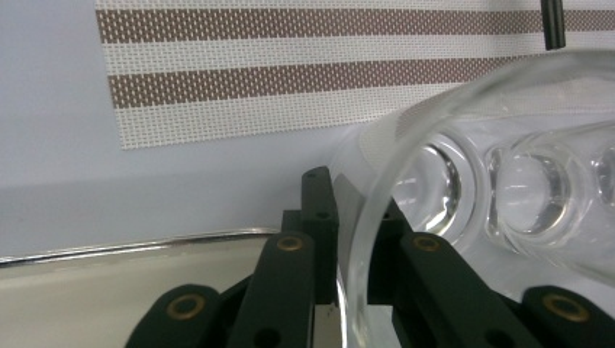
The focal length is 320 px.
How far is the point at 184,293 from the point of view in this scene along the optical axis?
0.201ft

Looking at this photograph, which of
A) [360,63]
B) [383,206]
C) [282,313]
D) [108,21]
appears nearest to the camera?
[282,313]

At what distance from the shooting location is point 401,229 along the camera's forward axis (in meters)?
0.08

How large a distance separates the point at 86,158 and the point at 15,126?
2.2cm

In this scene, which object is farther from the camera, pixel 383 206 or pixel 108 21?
pixel 108 21

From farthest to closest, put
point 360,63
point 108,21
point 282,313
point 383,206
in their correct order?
point 360,63 → point 108,21 → point 383,206 → point 282,313

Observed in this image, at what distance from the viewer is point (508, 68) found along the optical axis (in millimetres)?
156

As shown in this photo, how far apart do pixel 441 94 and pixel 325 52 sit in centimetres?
5.6

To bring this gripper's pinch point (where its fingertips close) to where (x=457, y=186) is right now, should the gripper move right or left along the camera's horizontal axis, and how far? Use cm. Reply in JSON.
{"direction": "right", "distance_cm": 5.9}

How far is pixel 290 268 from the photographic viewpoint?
6.5cm

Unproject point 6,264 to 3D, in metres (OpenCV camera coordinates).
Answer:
(-0.097, 0.029, 0.101)

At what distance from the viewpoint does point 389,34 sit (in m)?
0.14

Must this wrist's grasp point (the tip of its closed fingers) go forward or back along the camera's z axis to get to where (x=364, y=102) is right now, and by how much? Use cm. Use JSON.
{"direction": "forward", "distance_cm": 2.3}

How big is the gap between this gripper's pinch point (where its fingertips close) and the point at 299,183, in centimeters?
2.1

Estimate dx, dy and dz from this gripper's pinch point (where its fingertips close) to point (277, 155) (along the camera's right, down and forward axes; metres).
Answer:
(-0.022, -0.015, 0.013)

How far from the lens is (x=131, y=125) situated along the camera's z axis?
111 mm

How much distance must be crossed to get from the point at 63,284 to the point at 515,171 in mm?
200

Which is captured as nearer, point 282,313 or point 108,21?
point 282,313

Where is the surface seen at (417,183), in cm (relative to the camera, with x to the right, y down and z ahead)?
(4.7, 0.4, 13.5)

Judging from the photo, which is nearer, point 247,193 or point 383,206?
point 383,206

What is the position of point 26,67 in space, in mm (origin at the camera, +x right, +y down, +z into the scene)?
(-92, -35, 102)

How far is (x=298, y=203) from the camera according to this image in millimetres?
129

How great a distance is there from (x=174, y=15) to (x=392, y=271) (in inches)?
4.49

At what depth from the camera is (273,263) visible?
0.07 m

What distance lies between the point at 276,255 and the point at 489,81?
0.455ft

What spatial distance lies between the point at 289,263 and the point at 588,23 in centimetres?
21.9

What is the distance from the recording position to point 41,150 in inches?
4.09
